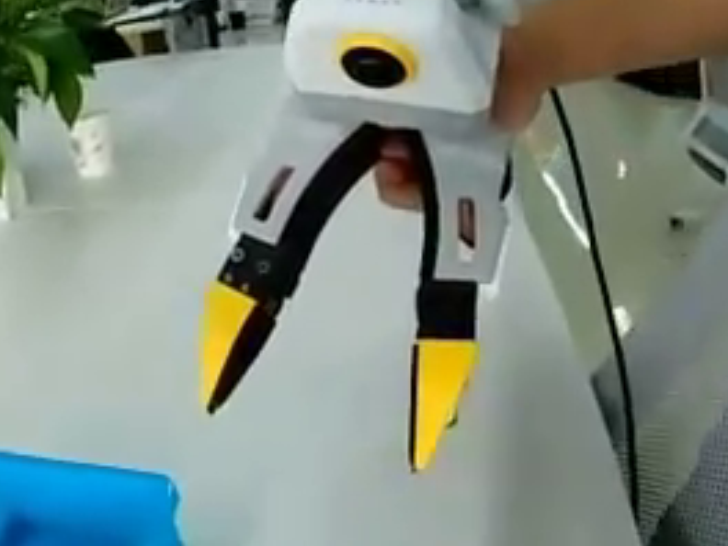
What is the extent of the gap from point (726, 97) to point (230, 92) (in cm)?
171.9

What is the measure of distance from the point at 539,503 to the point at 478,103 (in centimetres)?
19.8

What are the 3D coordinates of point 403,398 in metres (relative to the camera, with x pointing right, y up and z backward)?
(0.024, -0.075, -0.343)

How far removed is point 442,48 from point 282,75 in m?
1.09

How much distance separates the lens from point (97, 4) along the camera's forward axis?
0.56 m

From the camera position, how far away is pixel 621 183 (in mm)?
2723

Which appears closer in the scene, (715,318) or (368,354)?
(715,318)

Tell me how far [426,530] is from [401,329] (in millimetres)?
167

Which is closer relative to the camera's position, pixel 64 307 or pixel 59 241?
pixel 64 307

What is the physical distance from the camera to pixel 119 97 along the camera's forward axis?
3.696 ft

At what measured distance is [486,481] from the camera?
0.29m

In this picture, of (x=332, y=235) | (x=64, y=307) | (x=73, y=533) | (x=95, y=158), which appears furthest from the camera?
(x=95, y=158)

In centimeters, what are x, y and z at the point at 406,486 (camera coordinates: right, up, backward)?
(2.3, -10.9, -28.6)

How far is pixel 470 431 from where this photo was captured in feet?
1.05

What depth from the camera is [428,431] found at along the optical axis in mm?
199

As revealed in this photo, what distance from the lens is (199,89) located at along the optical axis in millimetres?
1117

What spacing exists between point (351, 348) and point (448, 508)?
14.1 centimetres

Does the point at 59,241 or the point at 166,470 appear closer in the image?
the point at 166,470

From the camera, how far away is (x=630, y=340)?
0.35 meters

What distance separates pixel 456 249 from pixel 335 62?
80 millimetres

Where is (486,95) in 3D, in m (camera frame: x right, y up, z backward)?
(0.044, 0.063, -0.196)

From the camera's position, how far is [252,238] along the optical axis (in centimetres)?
22.4

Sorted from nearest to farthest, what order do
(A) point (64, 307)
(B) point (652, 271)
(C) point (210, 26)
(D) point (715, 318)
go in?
(D) point (715, 318)
(A) point (64, 307)
(C) point (210, 26)
(B) point (652, 271)
